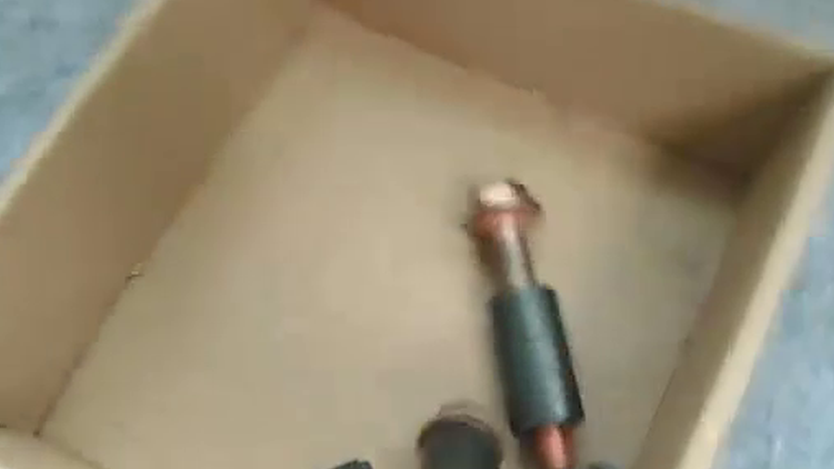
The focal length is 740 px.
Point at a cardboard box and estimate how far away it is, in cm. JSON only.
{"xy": [214, 297], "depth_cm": 20.3}
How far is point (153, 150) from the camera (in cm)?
18.6
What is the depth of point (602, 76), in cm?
19.8
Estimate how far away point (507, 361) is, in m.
0.181
